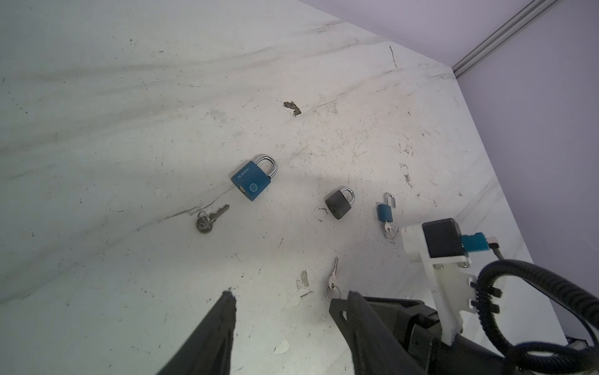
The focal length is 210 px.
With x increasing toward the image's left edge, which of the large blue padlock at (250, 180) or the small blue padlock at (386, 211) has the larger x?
The large blue padlock

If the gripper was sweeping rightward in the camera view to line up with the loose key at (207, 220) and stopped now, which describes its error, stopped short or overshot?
Overshot

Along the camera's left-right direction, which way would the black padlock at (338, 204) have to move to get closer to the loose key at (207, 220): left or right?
Left

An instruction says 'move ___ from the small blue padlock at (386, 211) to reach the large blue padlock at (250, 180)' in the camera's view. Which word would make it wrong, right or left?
Right

